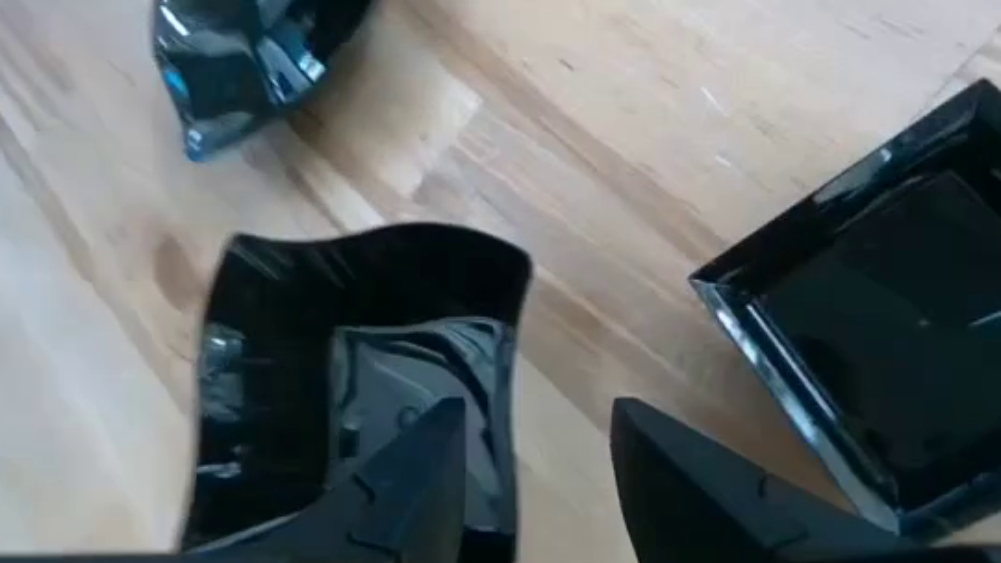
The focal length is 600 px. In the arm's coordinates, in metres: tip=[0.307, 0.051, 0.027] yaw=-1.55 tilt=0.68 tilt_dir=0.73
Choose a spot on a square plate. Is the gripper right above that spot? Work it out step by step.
Square plate: pixel (905, 336)
Going straight down, the gripper lands at: (608, 413)
Offset right in the picture ≈ 0.059 m
Offset up in the picture ≈ 0.015 m
Picture right, in the arm's axes = (cos(yaw), sin(yaw)) = (cos(-1.55), sin(-1.55)) = (0.021, -1.000)
Picture up, in the arm's axes = (-sin(yaw), cos(yaw)) = (1.000, 0.021)
Move = offset right × picture right + offset up × picture up = 0.059 × (0.021, -1.000) + 0.015 × (1.000, 0.021) = (0.016, -0.059) m
Target = tip + move = (0.307, 0.051) + (0.016, -0.059) = (0.323, -0.008) m
Length of the move = √(0.016² + (-0.059)²) = 0.061 m
Lined up (within 0.02 m)? 0.061 ≥ 0.02, so no
